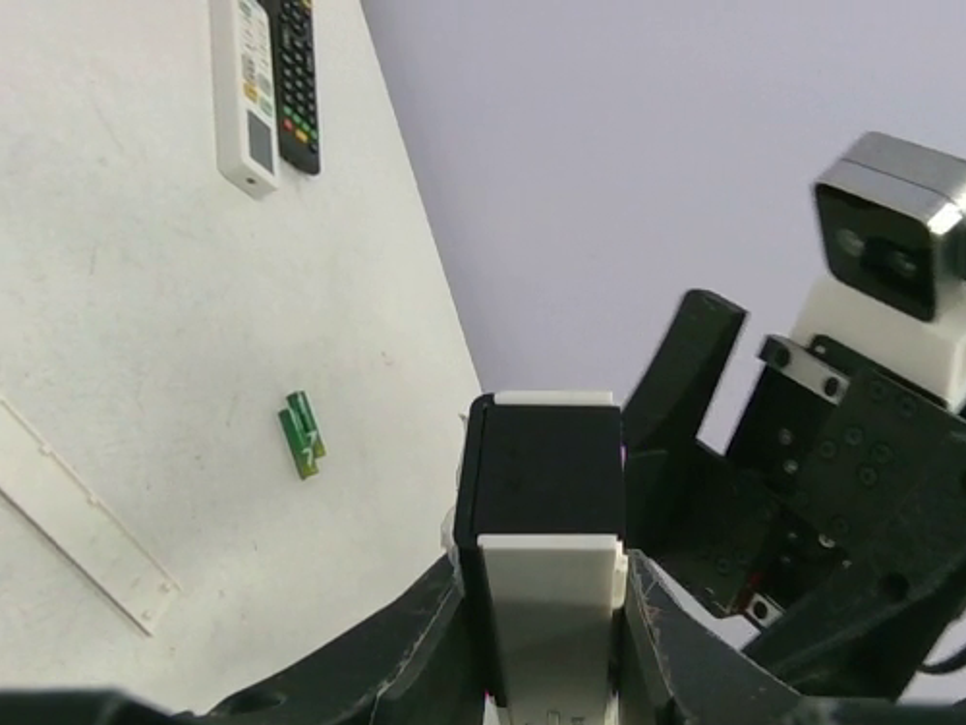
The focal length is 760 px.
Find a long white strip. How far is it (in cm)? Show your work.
Position in the image: (4, 445)
Edges: (33, 522), (78, 477)
Span in the image = sqrt((78 - 33)^2 + (522 - 477)^2) = 64 px
Actual span ≈ 2.6 cm
Depth = focal length * actual span / span in the image = 760 * 2.6 / 64 = 30.9 cm
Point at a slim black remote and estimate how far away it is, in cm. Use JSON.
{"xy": [296, 105], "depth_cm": 53.8}
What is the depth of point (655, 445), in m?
0.249
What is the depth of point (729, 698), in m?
0.076
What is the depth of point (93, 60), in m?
0.387
